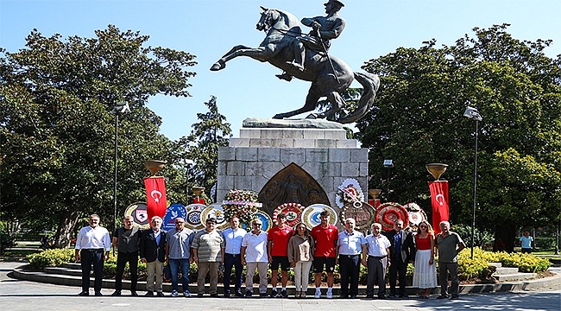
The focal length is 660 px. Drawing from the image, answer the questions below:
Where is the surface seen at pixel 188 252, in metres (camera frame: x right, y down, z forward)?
(-1.62, 1.72, 11.62)

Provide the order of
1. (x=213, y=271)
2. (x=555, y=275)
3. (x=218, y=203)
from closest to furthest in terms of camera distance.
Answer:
(x=213, y=271), (x=218, y=203), (x=555, y=275)

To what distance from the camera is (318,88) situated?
653 inches

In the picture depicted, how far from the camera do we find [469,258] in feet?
47.4

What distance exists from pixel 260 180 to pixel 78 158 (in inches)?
537

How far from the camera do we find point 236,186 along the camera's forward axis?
15.3 meters

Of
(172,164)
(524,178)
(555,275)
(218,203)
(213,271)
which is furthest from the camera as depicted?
(172,164)

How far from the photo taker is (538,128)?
91.4 feet

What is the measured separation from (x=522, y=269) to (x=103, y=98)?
1942 cm

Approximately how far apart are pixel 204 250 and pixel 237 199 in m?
2.08

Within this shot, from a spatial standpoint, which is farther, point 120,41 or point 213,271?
point 120,41

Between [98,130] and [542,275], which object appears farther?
[98,130]

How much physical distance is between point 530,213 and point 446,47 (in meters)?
10.0

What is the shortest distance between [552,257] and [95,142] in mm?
26016

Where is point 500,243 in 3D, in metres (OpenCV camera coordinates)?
(9.77, 3.90, 29.27)

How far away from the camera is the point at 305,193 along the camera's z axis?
50.5 feet

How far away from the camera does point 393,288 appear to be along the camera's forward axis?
1180 centimetres

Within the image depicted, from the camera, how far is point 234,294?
1193cm

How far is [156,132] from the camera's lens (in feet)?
103

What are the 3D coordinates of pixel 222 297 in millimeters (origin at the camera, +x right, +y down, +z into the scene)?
(-1013, 2468, 11438)

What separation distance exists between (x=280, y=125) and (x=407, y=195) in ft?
46.0

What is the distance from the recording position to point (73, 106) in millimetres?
26578

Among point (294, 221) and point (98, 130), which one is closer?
point (294, 221)
